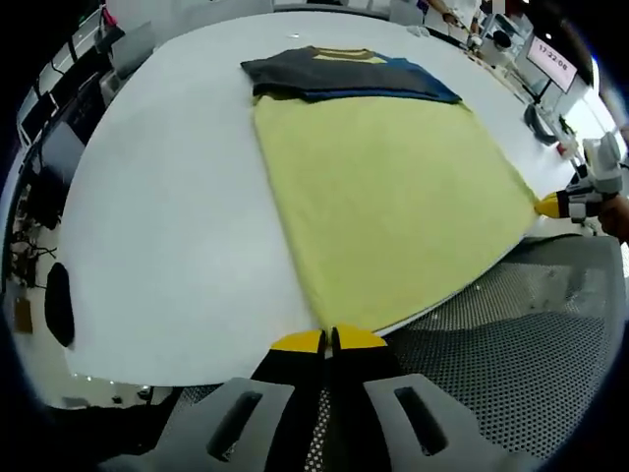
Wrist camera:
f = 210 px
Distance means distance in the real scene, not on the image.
Input: Pixel (261, 330) and pixel (387, 298): distance?
Output: ~8.9 cm
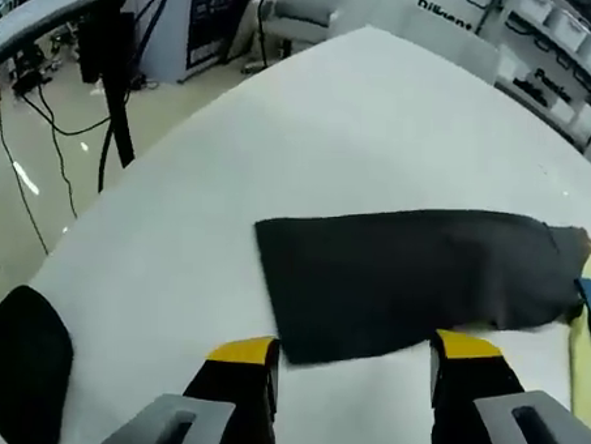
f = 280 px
Input: Pixel (553, 84) and pixel (260, 426): distance?
Output: ~317.5 cm
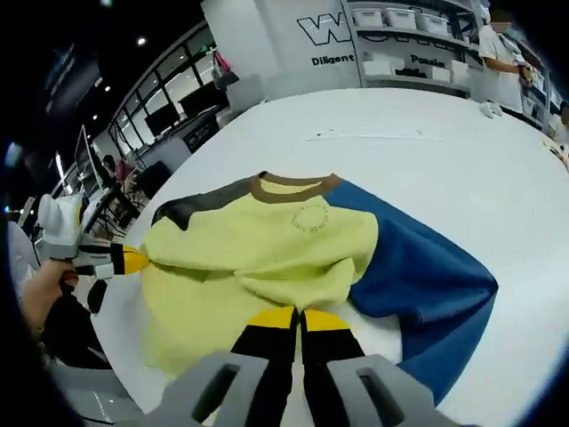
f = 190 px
Input: Pixel (444, 248) and pixel (439, 140): distance?
Output: ~27.8 cm
